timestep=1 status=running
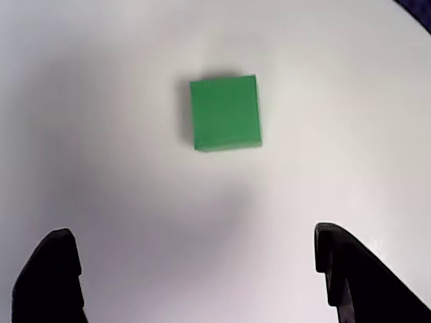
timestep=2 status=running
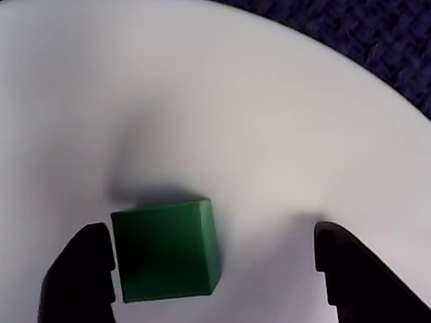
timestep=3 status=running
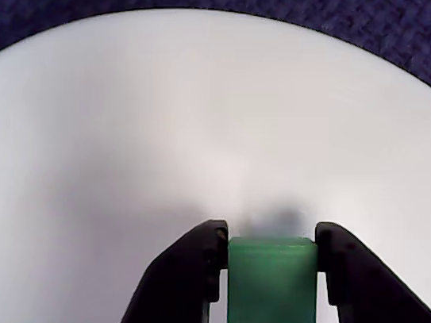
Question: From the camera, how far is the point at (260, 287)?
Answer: ~0.101 m

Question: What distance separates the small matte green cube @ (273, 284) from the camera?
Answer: ~0.100 m

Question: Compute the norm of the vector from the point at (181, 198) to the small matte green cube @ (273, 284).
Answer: ~0.041 m

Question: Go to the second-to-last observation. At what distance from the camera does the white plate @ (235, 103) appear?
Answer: ~0.103 m

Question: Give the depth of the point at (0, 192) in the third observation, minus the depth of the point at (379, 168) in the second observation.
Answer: 0.022 m

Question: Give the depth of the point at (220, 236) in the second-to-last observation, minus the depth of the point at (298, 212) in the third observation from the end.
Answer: -0.047 m

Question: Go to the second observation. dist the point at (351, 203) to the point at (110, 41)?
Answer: ~0.072 m

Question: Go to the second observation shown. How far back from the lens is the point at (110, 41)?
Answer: ~0.101 m

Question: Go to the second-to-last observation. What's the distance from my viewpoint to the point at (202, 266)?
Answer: ~0.095 m

